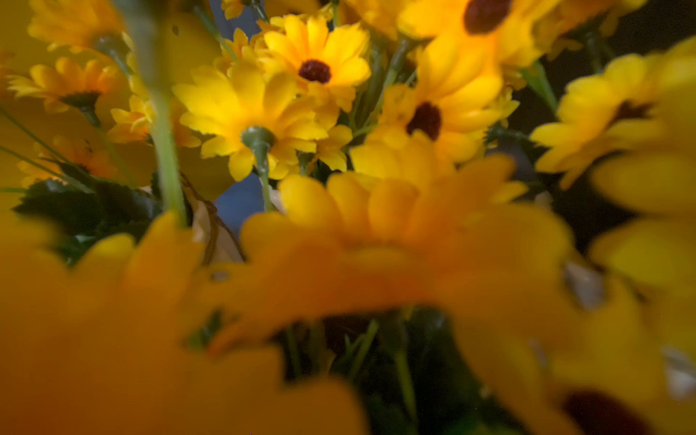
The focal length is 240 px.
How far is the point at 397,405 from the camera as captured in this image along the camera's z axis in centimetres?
6.7

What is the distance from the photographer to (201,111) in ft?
0.338

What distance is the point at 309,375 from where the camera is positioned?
0.256ft

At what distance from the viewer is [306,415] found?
0.047 m

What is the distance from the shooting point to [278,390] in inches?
1.92

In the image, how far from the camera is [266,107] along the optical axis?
0.344 feet

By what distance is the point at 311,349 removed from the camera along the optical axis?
0.080 m
